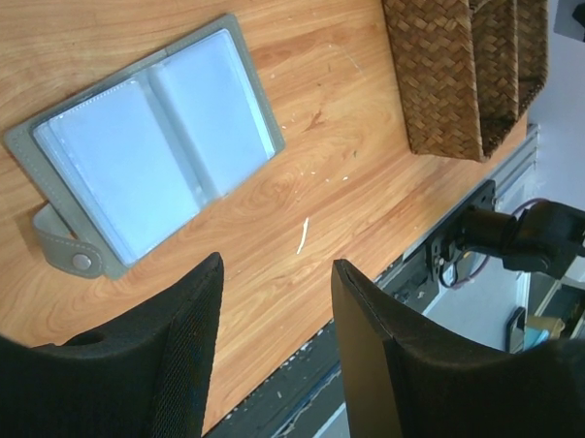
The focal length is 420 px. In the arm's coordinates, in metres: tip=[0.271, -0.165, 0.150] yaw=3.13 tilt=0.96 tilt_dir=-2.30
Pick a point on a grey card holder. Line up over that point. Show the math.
Grey card holder: at (194, 140)
Going straight down, the gripper lands at: (123, 202)
Error right in the image ≈ 0.047 m
Error up in the image ≈ 0.036 m
Image right, in the arm's axes = (cos(yaw), sin(yaw)) = (cos(3.13), sin(3.13)) = (-1.000, 0.012)
Image up, in the arm's axes = (-sin(yaw), cos(yaw)) = (-0.012, -1.000)
Move = error right × image right + error up × image up = 0.047 × (-1.000, 0.012) + 0.036 × (-0.012, -1.000) = (-0.047, -0.035) m
New position = tip + move = (0.271, -0.165) + (-0.047, -0.035) = (0.224, -0.200) m
Distance to move = √((-0.047)² + (-0.035)²) = 0.059 m
Lined up before moving (within 0.02 m)? 0.059 ≥ 0.02, so no
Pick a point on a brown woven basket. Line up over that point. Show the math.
Brown woven basket: at (465, 18)
Going straight down, the gripper lands at: (123, 202)
Error right in the image ≈ 0.259 m
Error up in the image ≈ 0.133 m
Image right, in the arm's axes = (cos(yaw), sin(yaw)) = (cos(3.13), sin(3.13)) = (-1.000, 0.012)
Image up, in the arm's axes = (-sin(yaw), cos(yaw)) = (-0.012, -1.000)
Move = error right × image right + error up × image up = 0.259 × (-1.000, 0.012) + 0.133 × (-0.012, -1.000) = (-0.261, -0.130) m
New position = tip + move = (0.271, -0.165) + (-0.261, -0.130) = (0.010, -0.295) m
Distance to move = √((-0.261)² + (-0.130)²) = 0.292 m
Lined up before moving (within 0.02 m)? 0.292 ≥ 0.02, so no
